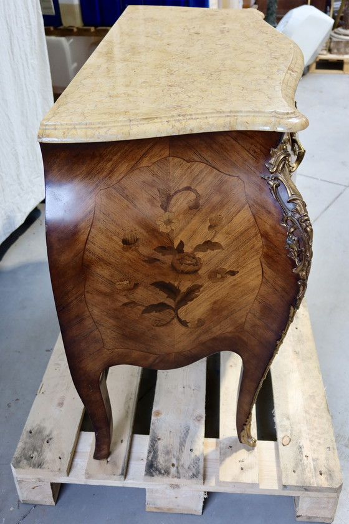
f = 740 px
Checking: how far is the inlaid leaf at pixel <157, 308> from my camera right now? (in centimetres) 171.7
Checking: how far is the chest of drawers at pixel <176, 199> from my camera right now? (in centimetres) 156.4
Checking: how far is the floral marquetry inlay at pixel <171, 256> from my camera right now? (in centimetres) 163.0
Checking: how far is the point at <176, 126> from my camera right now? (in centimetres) 146.7
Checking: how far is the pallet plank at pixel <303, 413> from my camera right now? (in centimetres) 206.9
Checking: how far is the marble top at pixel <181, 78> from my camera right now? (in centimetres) 168.1
